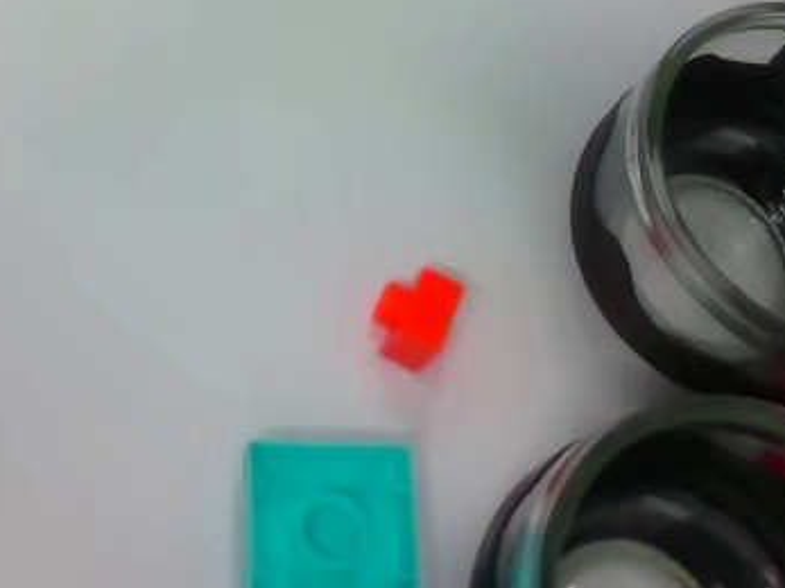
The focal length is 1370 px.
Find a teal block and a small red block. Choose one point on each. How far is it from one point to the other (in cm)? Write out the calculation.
Teal block: at (333, 532), depth ≈ 25.8 cm
Small red block: at (417, 315), depth ≈ 27.3 cm
Offset in the image plane ≈ 4.2 cm
Depth offset = 27.3 - 25.8 = 1.5 cm
Straight-line distance = sqrt(offset in the image plane^2 + depth offset^2) = sqrt(4.2^2 + 1.5^2) = 4.5 cm
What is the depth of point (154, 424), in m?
0.267
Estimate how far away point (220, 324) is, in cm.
27.8
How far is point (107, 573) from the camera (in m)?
0.254
